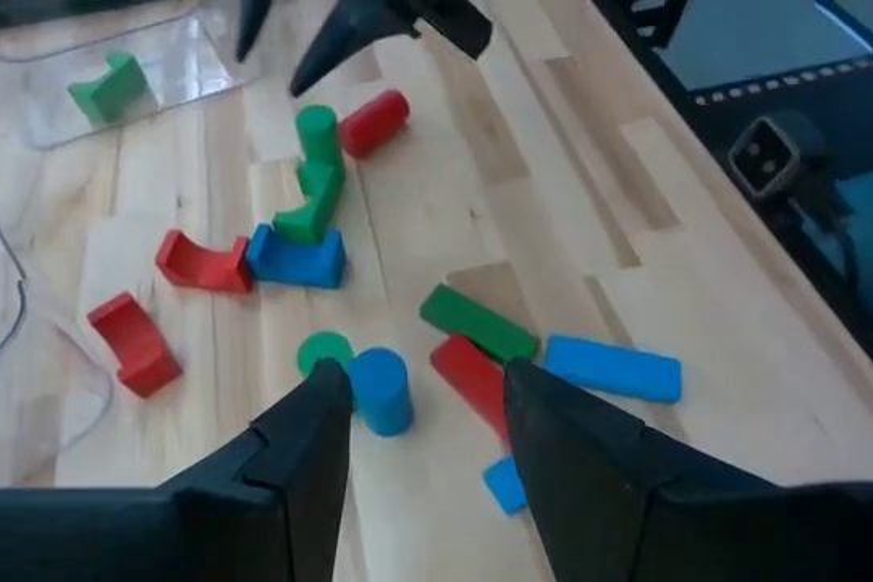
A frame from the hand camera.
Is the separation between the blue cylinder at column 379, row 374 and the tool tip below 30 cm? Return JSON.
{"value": true}
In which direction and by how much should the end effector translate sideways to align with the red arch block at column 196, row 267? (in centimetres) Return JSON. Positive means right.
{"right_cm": -14.1}
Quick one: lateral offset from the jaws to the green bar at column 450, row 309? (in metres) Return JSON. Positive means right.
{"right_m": 0.035}
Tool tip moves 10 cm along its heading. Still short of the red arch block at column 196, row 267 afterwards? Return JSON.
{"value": true}
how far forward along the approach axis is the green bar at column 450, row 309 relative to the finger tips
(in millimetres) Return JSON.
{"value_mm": 218}
